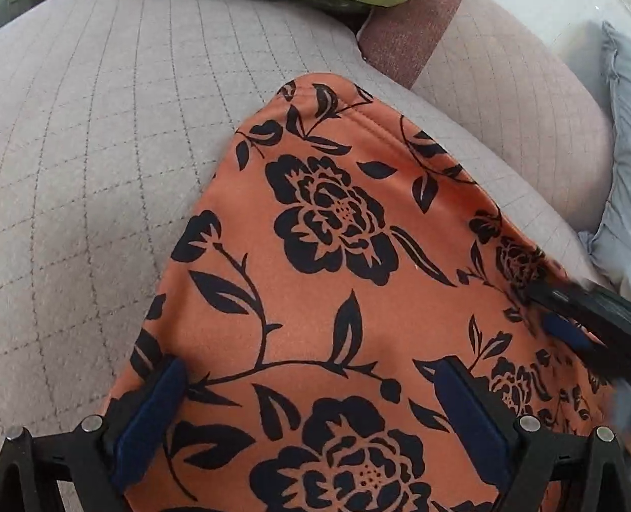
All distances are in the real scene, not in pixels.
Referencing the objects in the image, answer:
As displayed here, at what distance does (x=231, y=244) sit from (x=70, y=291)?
0.275ft

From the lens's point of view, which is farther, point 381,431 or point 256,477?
point 381,431

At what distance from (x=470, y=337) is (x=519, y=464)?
0.464 feet

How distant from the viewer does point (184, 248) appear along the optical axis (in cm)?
12.8

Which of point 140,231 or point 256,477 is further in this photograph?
point 140,231

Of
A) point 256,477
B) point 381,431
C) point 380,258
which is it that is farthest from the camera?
point 380,258

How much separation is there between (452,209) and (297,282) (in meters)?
0.14

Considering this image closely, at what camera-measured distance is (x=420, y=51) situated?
1.396 feet

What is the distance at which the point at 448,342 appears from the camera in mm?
170

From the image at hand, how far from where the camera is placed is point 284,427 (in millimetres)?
113

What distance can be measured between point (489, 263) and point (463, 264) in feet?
0.10

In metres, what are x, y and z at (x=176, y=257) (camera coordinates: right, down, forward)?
(-0.060, 0.000, 0.124)

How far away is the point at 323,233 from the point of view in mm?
168

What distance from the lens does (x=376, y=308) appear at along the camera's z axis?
0.16 metres

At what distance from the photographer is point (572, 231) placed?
481 millimetres

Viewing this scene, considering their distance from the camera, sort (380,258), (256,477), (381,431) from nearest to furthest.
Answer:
(256,477), (381,431), (380,258)

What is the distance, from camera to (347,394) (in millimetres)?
131

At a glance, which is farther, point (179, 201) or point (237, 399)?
point (179, 201)

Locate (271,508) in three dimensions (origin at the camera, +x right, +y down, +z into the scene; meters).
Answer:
(-0.017, 0.100, 0.091)

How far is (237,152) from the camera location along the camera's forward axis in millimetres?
169

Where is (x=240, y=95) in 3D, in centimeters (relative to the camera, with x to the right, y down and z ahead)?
(-6.0, -13.1, 22.1)

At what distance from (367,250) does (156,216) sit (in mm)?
118

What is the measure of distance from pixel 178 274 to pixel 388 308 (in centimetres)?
10.7
